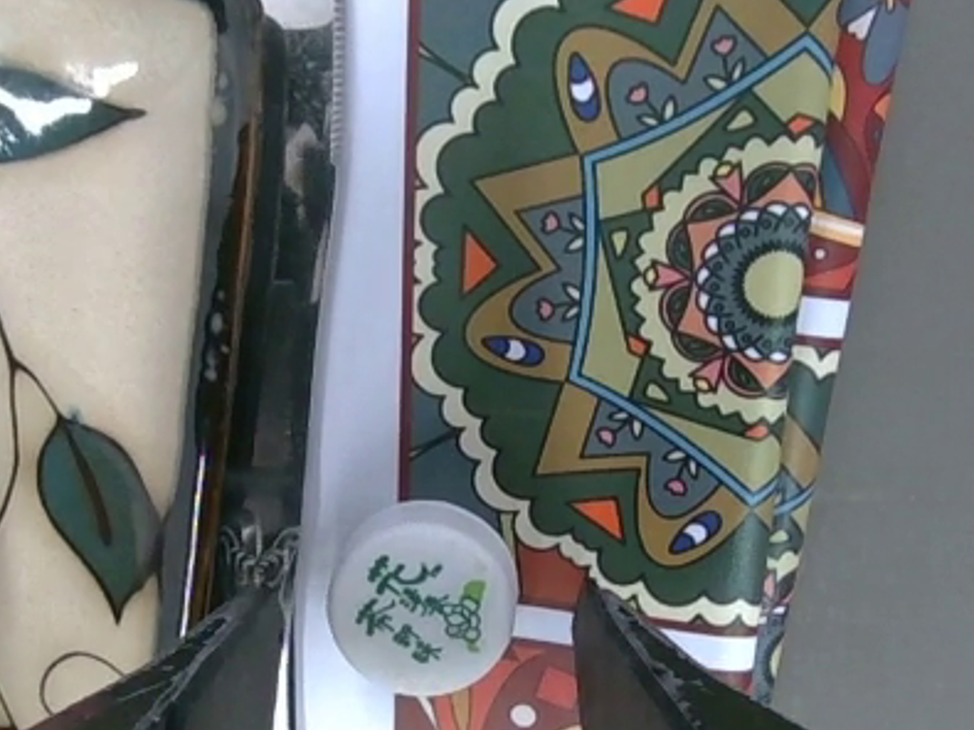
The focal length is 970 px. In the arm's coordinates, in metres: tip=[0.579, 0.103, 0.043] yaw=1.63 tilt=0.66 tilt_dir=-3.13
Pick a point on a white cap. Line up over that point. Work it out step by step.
White cap: pixel (420, 607)
Spot straight below the gripper: (426, 605)
Error right in the picture ≈ -0.001 m
Error up in the picture ≈ 0.000 m
Picture right, in the arm's axes = (cos(yaw), sin(yaw)) = (cos(1.63), sin(1.63)) = (-0.059, 0.998)
Picture up, in the arm's axes = (-sin(yaw), cos(yaw)) = (-0.998, -0.059)
Move = error right · picture right + error up · picture up = -0.001 · (-0.059, 0.998) + 0.000 · (-0.998, -0.059) = (0.000, -0.001) m
Goal = tip + move = (0.579, 0.103) + (0.000, -0.001) = (0.579, 0.102) m
Distance to move = √(0.000² + (-0.001)²) = 0.001 m
Lined up before the move (within 0.02 m)? 0.001 < 0.02, so yes
